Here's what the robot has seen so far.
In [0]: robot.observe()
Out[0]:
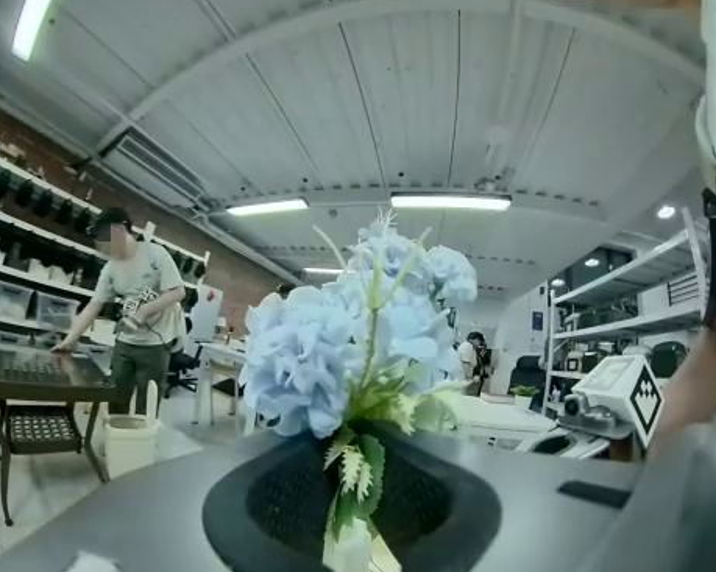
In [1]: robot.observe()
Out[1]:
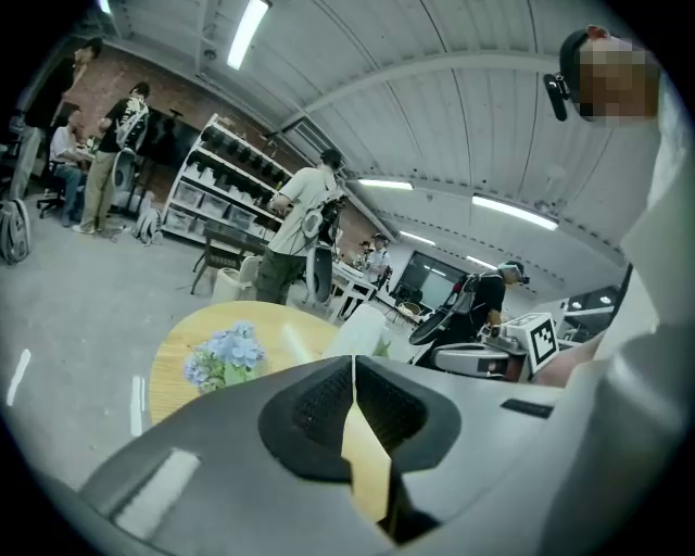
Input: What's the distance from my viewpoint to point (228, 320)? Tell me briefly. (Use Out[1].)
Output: Somewhere near 0.34 metres.
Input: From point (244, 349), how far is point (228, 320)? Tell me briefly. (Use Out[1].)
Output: Approximately 0.19 metres.
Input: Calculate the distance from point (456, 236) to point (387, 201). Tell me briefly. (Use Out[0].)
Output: 1.47 metres or so.
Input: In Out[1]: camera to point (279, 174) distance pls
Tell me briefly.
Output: About 2.53 metres.
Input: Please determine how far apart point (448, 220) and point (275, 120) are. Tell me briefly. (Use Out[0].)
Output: Close to 2.48 metres.
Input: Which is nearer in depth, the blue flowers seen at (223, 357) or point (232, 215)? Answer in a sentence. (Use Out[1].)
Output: The blue flowers seen at (223, 357) are nearer.
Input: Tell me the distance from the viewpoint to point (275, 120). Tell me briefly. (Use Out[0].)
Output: Looks like 1.93 metres.
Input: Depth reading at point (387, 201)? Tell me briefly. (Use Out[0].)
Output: Around 2.73 metres.
